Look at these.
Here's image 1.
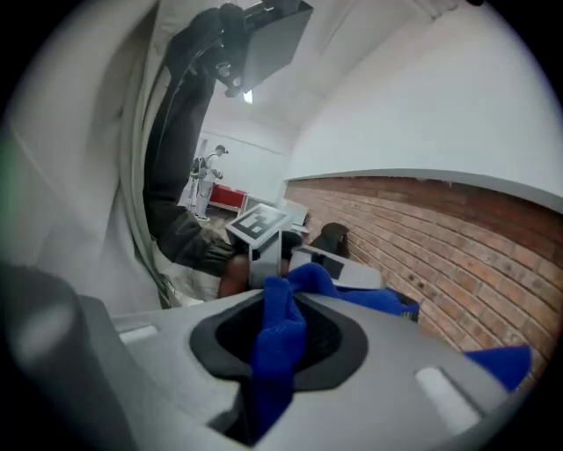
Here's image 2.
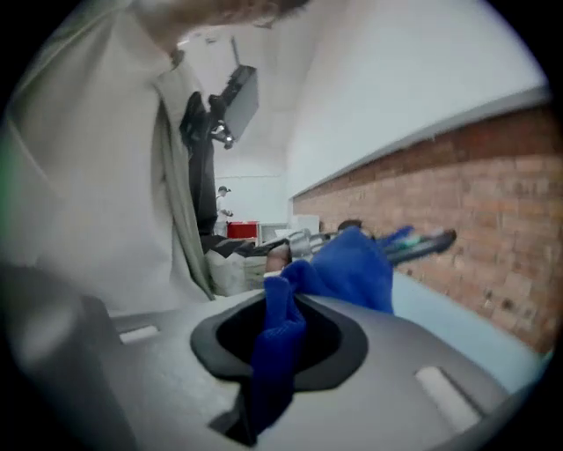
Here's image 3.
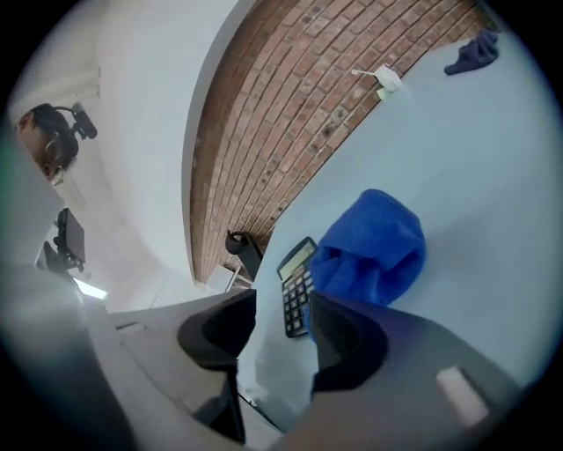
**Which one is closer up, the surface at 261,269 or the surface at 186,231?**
The surface at 261,269

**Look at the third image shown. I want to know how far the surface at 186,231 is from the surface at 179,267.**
5.4 ft

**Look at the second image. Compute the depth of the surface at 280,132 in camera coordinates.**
10.3 ft

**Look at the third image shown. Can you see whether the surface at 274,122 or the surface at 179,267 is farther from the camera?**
The surface at 179,267

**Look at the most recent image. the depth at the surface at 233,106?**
1.6 ft

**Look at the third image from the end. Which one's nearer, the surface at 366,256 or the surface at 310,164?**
The surface at 366,256

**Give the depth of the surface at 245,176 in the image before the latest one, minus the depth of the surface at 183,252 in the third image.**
7.3 ft

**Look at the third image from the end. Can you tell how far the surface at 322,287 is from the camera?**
0.3 ft

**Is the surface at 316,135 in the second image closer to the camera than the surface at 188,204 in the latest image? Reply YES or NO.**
NO

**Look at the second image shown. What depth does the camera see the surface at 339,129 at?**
3.1 ft

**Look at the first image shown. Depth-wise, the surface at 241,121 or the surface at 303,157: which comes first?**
The surface at 303,157

